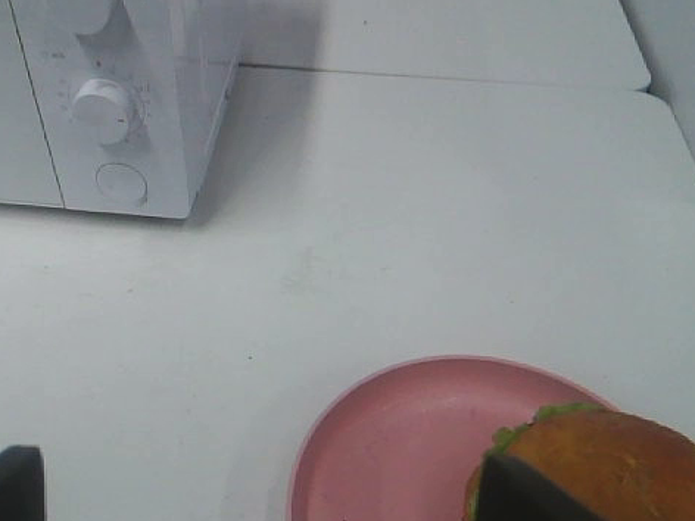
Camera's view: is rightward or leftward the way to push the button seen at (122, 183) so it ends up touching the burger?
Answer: Rightward
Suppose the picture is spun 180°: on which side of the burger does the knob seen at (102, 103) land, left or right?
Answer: Right
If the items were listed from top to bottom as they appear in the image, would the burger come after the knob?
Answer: Yes
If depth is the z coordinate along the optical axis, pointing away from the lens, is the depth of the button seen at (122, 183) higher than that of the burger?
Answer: Yes
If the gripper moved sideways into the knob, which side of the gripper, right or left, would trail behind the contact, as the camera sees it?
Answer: Right
